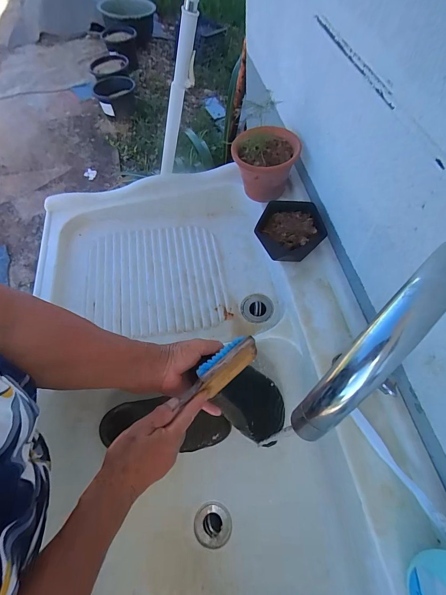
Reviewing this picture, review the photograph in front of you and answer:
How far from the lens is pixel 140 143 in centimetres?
217.0

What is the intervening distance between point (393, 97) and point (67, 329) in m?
0.445

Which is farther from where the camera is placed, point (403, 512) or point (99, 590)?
point (99, 590)

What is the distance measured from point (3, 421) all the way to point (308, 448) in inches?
19.77

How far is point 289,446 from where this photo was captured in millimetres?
568

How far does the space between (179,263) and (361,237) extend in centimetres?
38.2

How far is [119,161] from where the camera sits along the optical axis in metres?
2.114

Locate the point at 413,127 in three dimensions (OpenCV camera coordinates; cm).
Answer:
(18.8, -16.7, 29.4)

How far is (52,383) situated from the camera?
34.9 cm

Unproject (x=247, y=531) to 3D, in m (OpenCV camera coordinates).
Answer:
(0.044, 0.421, 0.539)

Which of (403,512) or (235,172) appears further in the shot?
(235,172)

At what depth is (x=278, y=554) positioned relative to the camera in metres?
0.517

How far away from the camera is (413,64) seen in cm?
28.4

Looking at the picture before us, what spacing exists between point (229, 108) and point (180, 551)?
1243 millimetres

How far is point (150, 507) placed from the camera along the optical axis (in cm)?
54.4

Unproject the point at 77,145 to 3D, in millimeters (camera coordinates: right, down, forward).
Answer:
(-1064, -1109, 2186)

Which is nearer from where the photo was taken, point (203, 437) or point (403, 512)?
point (403, 512)

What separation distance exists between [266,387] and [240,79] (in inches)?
39.37

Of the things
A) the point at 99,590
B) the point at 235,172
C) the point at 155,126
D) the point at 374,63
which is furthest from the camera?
the point at 155,126

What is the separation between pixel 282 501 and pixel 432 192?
550 mm

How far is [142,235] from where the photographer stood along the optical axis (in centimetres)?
72.2

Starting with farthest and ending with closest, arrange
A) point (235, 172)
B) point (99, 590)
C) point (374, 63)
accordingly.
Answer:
1. point (235, 172)
2. point (99, 590)
3. point (374, 63)

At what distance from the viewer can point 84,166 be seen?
2.112m
